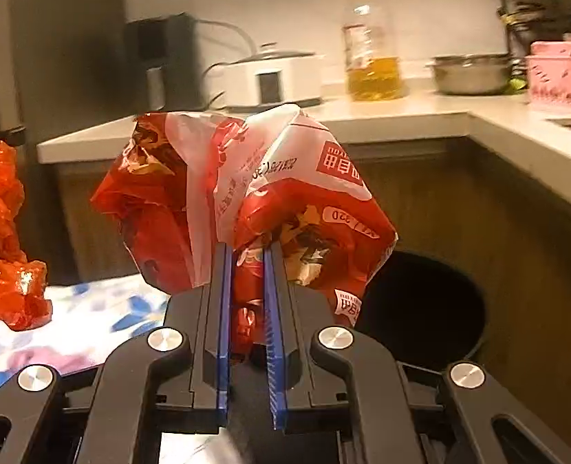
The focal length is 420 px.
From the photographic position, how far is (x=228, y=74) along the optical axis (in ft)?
3.522

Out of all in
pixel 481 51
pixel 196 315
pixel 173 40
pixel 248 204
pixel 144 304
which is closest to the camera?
pixel 196 315

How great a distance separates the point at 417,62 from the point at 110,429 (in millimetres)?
1390

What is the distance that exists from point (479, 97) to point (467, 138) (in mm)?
332

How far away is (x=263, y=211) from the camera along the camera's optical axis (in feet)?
0.389

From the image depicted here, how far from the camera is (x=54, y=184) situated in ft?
3.152

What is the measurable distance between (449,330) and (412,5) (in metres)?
1.160

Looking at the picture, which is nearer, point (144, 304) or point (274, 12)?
point (144, 304)

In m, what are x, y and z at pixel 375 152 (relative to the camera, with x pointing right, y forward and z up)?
(0.182, 0.833, 0.155)

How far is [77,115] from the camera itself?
1.050 m

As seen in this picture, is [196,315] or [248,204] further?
[248,204]

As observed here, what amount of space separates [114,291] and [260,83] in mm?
675

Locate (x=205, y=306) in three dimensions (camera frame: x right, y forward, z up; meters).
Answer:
(-0.018, 0.094, -0.017)

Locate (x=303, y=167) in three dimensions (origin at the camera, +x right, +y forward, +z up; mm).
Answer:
(5, 128, 19)

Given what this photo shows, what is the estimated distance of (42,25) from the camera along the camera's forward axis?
85.4cm

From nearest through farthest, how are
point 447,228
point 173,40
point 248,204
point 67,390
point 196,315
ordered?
point 67,390 → point 196,315 → point 248,204 → point 447,228 → point 173,40

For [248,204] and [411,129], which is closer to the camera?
[248,204]

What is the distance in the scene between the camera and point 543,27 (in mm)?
1000

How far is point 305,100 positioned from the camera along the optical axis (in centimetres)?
107.1

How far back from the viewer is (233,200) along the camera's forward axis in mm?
125

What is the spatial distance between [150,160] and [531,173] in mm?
514

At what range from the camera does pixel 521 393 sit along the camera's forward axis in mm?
566

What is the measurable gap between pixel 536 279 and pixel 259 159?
566 mm
